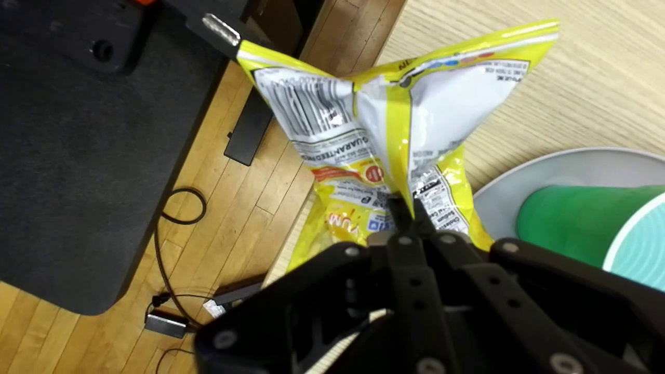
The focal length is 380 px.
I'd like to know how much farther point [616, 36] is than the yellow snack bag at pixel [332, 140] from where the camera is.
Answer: ~111 mm
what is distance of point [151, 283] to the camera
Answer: ~1114 mm
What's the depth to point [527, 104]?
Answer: ~278 mm
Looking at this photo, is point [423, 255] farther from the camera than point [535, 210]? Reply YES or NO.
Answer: NO
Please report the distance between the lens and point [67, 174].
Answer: ~223 mm
